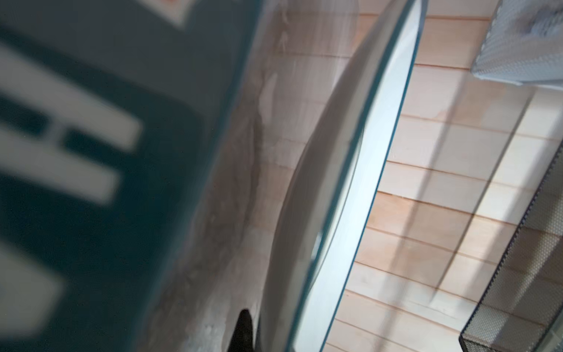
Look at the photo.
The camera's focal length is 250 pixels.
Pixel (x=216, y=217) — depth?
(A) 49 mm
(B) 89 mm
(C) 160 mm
(B) 89 mm
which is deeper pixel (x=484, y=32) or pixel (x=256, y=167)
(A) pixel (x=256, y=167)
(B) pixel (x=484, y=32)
(B) pixel (x=484, y=32)
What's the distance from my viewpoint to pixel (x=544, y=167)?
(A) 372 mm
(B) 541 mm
(A) 372 mm
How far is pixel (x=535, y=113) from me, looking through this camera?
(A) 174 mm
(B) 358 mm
(B) 358 mm
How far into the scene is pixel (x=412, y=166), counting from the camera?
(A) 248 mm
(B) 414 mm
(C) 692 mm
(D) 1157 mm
(B) 414 mm
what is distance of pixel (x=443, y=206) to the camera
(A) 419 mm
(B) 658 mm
(A) 419 mm
